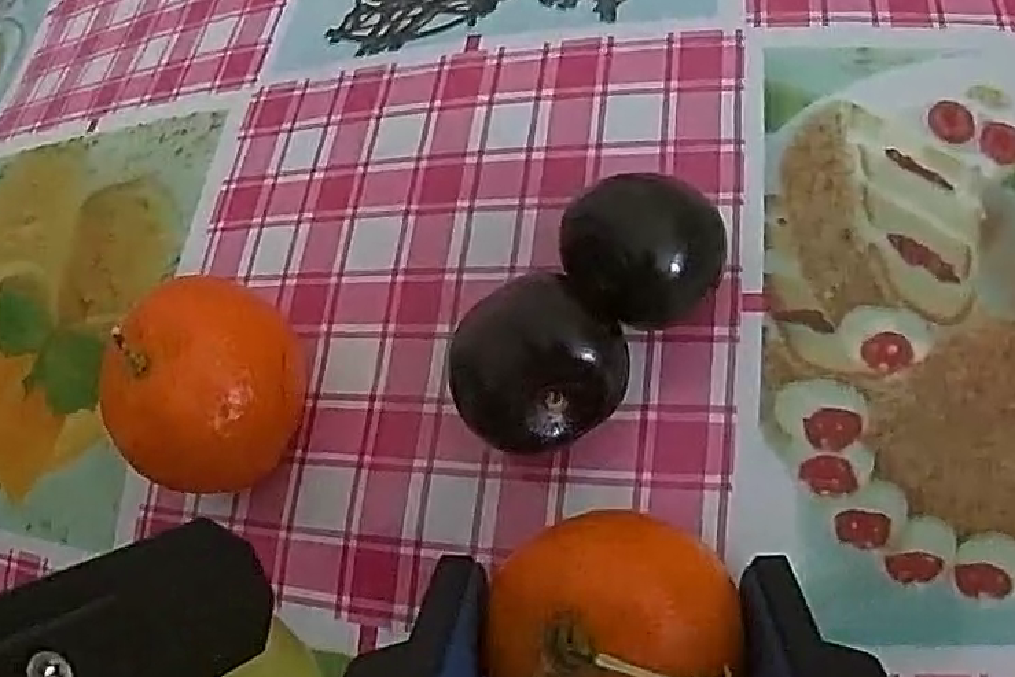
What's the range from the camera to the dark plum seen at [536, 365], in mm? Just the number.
125
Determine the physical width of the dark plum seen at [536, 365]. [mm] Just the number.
27
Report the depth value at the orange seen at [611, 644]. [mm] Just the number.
97
